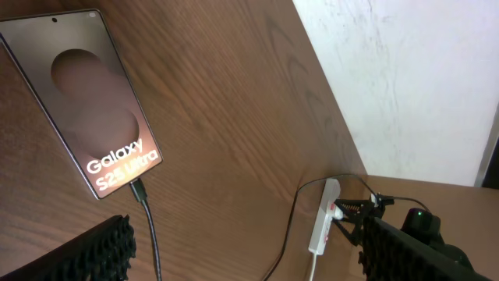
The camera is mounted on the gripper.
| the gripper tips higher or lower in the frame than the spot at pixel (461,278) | higher |
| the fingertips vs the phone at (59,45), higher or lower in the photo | lower |
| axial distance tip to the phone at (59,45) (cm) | 15.0 |
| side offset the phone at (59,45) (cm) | 15.8 to the left |
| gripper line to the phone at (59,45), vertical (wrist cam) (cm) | 5.2 up |
